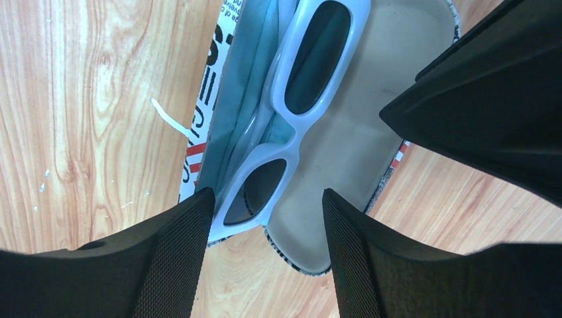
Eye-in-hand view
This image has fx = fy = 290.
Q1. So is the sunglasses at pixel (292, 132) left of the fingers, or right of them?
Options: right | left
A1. right

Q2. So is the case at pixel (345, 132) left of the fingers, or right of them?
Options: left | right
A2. right

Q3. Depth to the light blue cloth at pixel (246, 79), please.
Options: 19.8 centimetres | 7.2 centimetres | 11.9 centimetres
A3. 11.9 centimetres

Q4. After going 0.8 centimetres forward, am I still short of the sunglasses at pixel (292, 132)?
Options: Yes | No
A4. Yes

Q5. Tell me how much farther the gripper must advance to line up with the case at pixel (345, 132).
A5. 2.1 centimetres

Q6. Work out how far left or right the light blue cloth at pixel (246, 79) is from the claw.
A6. left 0.8 centimetres

